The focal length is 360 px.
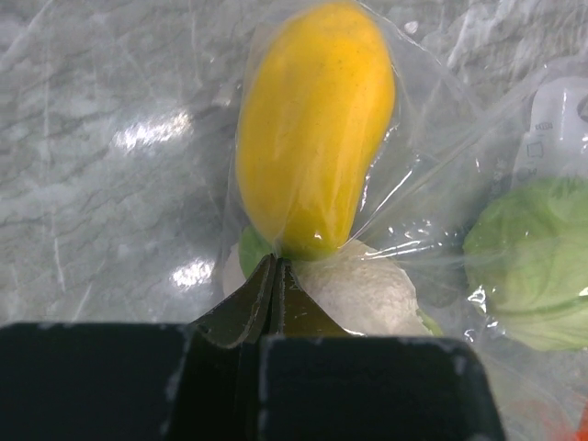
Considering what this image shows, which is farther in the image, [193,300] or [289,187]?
[193,300]

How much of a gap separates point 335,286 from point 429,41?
15.4 cm

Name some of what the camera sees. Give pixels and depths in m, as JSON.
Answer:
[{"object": "yellow oval fruit", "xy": [314, 129], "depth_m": 0.142}, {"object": "white cauliflower", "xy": [367, 289], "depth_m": 0.160}]

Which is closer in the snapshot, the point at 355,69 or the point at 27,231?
the point at 355,69

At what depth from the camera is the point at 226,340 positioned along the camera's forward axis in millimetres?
68

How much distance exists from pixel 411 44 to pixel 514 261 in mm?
137

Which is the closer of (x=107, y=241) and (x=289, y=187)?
(x=289, y=187)

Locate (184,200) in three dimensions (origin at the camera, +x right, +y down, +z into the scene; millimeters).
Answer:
(-61, -12, 201)

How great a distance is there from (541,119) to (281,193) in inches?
7.65

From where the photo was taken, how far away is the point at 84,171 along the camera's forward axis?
18.8cm

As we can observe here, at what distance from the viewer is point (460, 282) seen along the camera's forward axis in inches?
10.05

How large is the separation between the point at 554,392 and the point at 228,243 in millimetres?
317

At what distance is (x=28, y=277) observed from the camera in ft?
0.640

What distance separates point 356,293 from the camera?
0.158m

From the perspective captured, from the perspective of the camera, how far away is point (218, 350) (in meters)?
0.042

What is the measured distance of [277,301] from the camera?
0.097 metres

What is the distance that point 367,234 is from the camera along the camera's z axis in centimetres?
23.7

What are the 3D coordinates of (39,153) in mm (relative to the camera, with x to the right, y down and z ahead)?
(-129, -35, 181)
